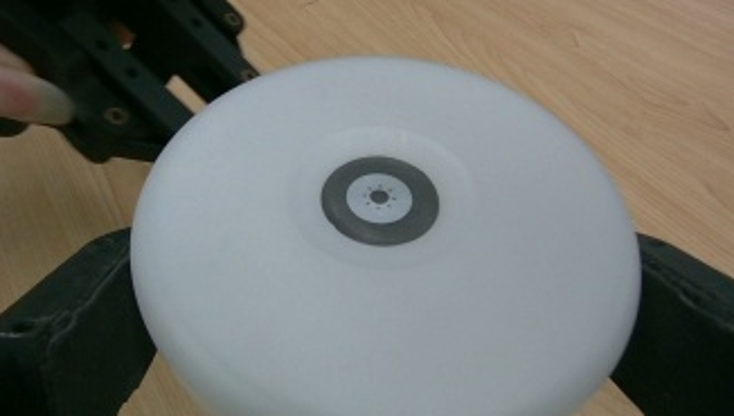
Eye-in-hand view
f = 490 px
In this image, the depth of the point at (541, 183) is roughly 7.8 cm.
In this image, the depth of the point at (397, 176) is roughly 7.6 cm.
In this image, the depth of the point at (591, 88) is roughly 30.4 cm.
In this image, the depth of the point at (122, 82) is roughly 12.8 cm.
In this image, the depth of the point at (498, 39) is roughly 33.5 cm.
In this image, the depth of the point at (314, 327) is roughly 6.0 cm.
